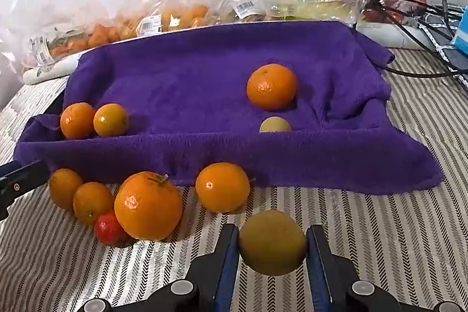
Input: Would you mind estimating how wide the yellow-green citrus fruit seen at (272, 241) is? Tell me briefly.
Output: 25 mm wide.
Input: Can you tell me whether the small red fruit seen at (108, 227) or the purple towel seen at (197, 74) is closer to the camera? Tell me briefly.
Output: The small red fruit, I think.
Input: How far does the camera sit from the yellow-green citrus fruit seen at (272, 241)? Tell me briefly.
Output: Somewhere near 100 mm.
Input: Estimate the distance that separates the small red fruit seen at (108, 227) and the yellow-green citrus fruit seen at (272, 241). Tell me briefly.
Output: About 122 mm, straight-line.
